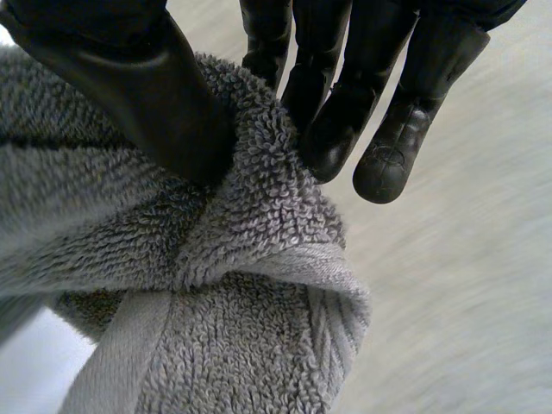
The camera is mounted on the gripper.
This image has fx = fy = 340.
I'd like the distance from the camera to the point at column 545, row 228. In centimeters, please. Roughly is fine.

49 cm

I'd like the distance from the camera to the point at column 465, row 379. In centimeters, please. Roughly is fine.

51 cm

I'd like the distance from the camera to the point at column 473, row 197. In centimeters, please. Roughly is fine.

51 cm

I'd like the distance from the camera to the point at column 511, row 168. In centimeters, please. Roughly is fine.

50 cm

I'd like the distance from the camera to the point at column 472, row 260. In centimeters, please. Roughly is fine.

51 cm

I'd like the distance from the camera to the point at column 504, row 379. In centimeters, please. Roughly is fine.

50 cm

